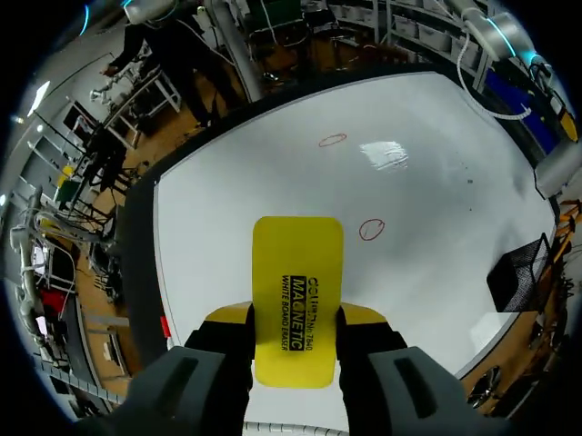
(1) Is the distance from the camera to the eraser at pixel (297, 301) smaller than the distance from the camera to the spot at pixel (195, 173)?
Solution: Yes
